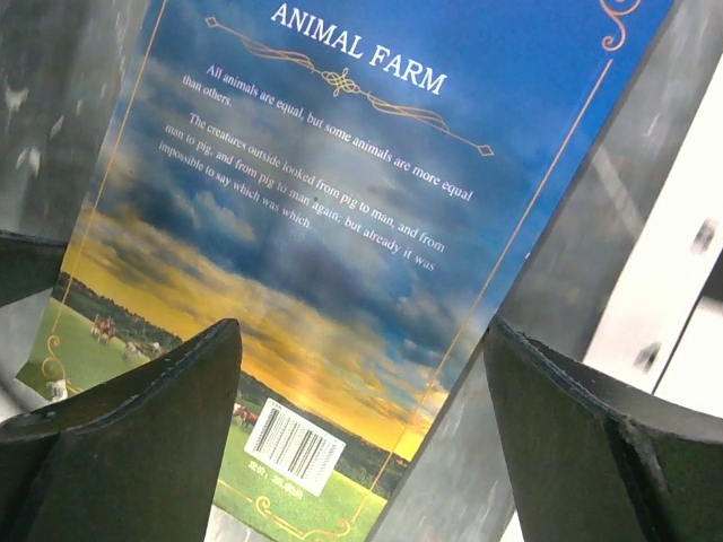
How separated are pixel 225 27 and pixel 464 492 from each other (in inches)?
6.78

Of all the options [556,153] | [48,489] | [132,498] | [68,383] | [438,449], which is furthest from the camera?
[68,383]

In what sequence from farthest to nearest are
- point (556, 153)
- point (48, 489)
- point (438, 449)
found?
point (438, 449) → point (556, 153) → point (48, 489)

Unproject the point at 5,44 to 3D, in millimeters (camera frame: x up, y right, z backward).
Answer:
(88, -139, -190)

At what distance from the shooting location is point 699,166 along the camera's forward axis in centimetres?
13.1

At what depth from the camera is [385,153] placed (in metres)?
0.150

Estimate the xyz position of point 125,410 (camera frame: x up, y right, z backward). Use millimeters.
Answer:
(-23, -39, -80)

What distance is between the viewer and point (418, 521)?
167mm

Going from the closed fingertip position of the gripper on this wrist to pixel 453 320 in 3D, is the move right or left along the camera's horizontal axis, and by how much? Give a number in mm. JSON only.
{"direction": "right", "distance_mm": 29}

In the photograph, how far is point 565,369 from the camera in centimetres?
9.9

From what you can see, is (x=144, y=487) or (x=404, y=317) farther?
(x=404, y=317)

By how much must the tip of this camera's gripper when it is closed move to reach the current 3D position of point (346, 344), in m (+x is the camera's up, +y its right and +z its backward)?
(-0.007, -0.005, -0.011)

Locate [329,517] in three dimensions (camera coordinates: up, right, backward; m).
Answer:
(-0.086, -0.011, -0.170)

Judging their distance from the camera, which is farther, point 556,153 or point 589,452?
point 556,153

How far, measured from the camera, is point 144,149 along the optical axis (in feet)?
0.562

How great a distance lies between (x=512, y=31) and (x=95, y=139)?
0.152 m

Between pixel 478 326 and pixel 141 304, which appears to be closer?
pixel 478 326

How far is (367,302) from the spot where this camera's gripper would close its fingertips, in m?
0.011

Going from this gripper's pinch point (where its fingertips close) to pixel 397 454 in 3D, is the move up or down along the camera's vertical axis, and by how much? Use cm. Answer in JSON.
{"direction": "down", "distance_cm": 4.4}

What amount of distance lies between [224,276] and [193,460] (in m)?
0.074

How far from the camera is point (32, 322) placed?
203mm

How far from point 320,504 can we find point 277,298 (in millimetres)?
74

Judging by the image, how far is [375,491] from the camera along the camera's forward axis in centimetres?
16.5

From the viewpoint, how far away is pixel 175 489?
9.7 centimetres

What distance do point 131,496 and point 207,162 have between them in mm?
114

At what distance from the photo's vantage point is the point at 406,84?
0.146m

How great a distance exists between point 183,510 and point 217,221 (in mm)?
94
